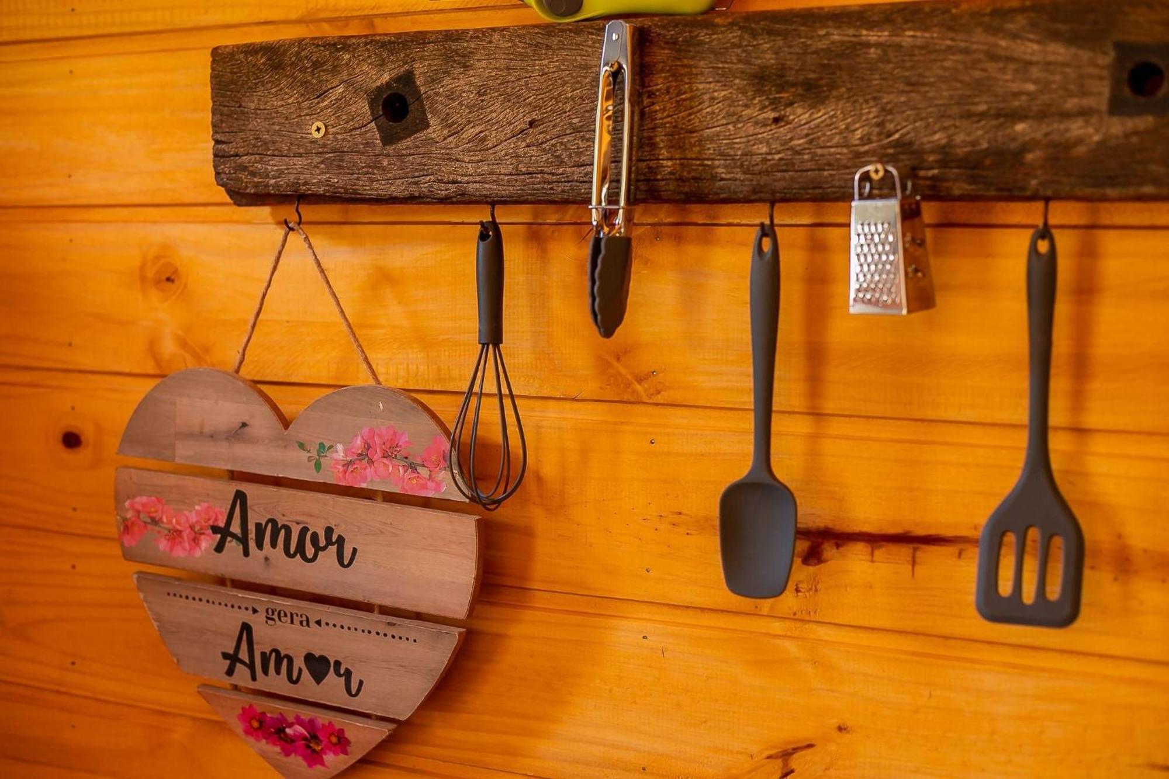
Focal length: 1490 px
Can I get the width of the box grater at (887, 249)?
(A) 2.1 centimetres (B) 4.5 centimetres
=> (B)
Tell me how far into the scene the twine hanging string at (328, 289) sits, measured from the camera.
(A) 169.6 centimetres (B) 105.7 centimetres
=> (B)
To pick up the wooden heart sign at (297, 558), how wide is it across?
(A) 43.7 centimetres (B) 23.1 centimetres
=> (B)
real length of the gray silicone spatula at (1034, 482)?
(A) 78.7 centimetres (B) 43.4 centimetres (C) 24.0 centimetres
=> (C)
What does the black whisk at (480, 380) measure lengthwise?
(A) 20.2 centimetres (B) 12.1 centimetres
=> (A)
need width of the twine hanging string at (328, 289)
(A) 7.8 centimetres (B) 3.9 centimetres
=> (A)
